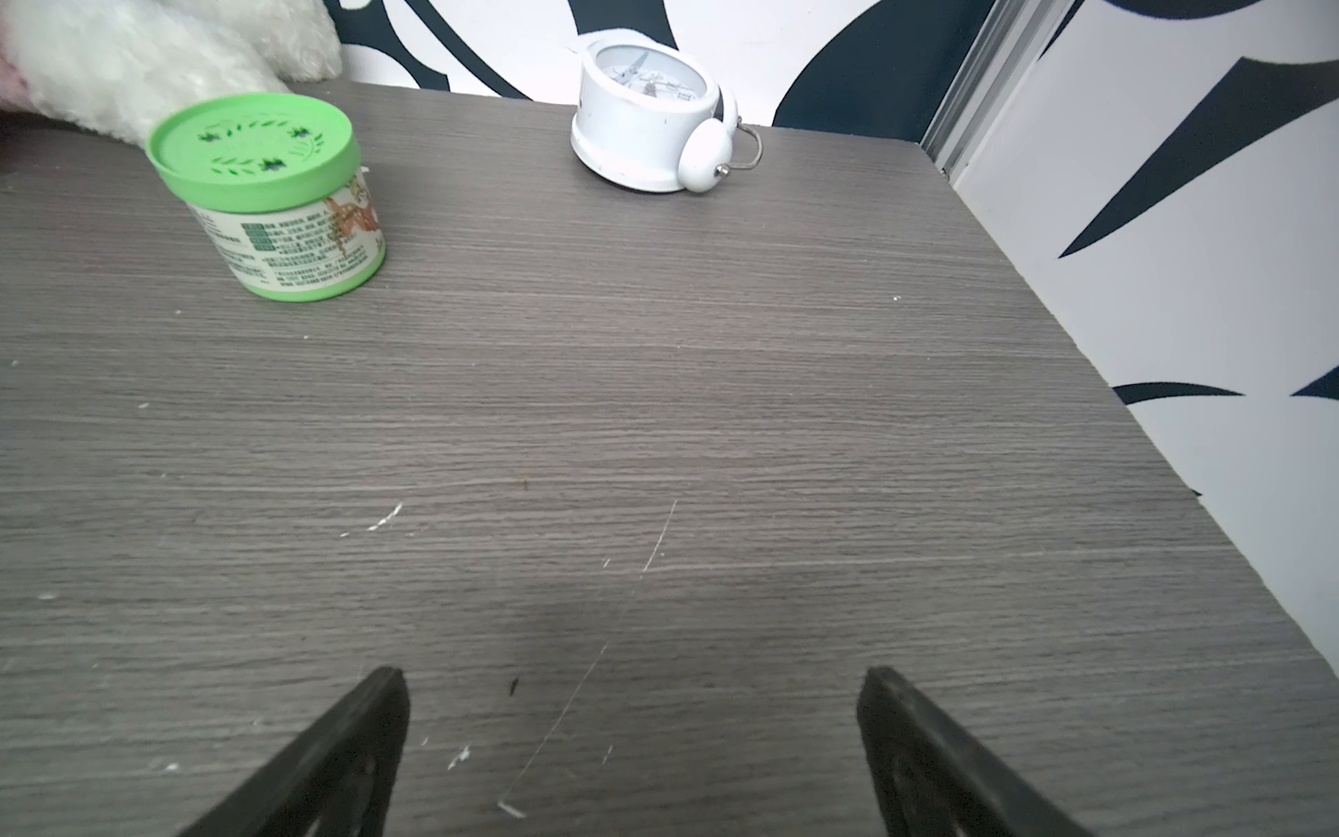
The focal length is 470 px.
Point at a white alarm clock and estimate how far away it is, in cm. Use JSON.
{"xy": [651, 116], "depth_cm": 25.4}
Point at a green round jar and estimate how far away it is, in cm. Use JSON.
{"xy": [269, 210], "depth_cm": 17.2}
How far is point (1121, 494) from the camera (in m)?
0.203
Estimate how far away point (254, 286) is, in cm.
19.3
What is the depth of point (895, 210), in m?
0.326
